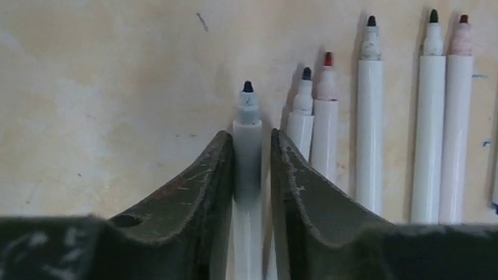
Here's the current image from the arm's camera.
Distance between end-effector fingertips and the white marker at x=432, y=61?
roughly 0.073 meters
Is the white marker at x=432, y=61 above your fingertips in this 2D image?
yes
